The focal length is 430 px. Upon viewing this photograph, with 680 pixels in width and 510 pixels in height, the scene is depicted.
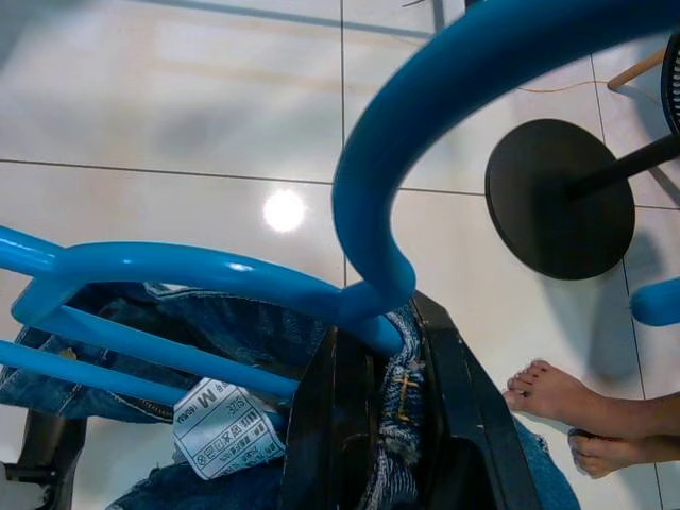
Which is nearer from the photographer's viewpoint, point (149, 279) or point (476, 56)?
point (476, 56)

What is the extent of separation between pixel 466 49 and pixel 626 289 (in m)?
0.934

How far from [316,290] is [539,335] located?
771mm

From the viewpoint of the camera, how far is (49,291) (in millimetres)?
82

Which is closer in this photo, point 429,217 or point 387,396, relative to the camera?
point 387,396

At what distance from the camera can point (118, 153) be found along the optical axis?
2.115ft

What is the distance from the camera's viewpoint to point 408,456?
6.5cm

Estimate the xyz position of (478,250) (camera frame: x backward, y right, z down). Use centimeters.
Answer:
(-74.0, 23.7, 0.1)

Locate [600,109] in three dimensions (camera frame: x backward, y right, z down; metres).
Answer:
(-0.869, 0.530, -0.285)

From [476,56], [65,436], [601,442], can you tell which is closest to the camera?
[476,56]

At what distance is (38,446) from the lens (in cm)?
47.7

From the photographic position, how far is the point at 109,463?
0.540 meters

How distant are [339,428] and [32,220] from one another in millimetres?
691

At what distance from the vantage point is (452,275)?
2.354 ft

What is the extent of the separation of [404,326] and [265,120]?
0.683 metres

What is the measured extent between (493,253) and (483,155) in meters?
0.184

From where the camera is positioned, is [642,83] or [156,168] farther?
[642,83]

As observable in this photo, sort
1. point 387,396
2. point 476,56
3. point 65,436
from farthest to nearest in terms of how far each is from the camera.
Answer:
point 65,436, point 387,396, point 476,56

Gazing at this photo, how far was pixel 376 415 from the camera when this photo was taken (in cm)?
6.6

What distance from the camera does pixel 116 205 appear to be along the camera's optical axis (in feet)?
2.049

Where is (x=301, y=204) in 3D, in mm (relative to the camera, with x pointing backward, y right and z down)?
(-685, -64, -72)

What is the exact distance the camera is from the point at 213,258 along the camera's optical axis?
0.071 meters

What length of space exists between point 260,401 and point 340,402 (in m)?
0.088
